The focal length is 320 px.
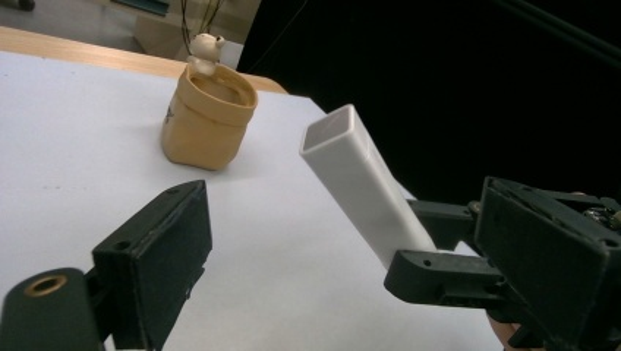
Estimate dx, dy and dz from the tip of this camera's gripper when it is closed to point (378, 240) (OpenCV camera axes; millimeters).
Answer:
(17, 18, 11)

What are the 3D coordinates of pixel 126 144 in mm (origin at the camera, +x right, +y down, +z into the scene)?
(-158, -27, 271)

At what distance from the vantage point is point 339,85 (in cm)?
140.3

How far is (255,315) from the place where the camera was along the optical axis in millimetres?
210

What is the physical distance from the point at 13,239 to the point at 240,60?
141.1 centimetres

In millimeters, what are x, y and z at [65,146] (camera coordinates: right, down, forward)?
(-184, -22, 236)

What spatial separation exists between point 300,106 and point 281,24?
0.920 meters

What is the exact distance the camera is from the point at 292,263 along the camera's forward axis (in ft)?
0.858

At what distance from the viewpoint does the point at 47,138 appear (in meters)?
0.234

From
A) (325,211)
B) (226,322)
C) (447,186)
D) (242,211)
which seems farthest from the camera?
(447,186)

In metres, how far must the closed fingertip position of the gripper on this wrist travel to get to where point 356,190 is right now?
0.007

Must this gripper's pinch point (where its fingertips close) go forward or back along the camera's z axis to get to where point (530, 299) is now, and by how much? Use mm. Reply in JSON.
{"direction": "back", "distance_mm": 43}

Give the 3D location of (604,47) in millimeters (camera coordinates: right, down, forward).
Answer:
(727, -319, 785)

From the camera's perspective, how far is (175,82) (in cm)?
39.5

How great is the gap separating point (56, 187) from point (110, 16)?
2.183 metres

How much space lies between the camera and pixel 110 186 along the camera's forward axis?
23.0cm

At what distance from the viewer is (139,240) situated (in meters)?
0.066

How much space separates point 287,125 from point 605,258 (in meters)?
0.431

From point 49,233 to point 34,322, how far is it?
0.564 ft

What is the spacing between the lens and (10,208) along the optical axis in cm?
18.4

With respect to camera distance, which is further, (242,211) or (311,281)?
(242,211)

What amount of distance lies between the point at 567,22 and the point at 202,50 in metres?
0.985

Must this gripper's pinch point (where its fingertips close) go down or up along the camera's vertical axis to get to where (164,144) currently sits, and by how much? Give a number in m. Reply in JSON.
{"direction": "up", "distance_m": 0.035}

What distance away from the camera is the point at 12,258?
0.166 meters

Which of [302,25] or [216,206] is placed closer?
[216,206]

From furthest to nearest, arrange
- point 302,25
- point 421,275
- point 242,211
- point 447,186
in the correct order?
1. point 302,25
2. point 447,186
3. point 242,211
4. point 421,275

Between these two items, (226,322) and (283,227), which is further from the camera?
(283,227)
